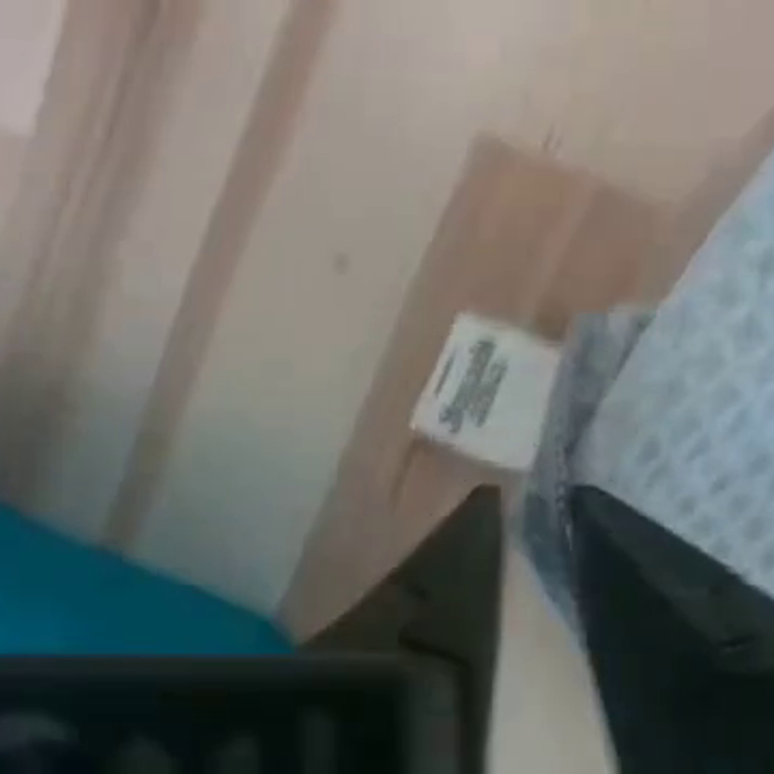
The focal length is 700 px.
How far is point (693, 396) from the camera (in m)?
0.122
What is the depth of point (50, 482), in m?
0.154
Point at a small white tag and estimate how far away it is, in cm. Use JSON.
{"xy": [482, 400], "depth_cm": 13.6}
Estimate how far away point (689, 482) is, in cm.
12.4
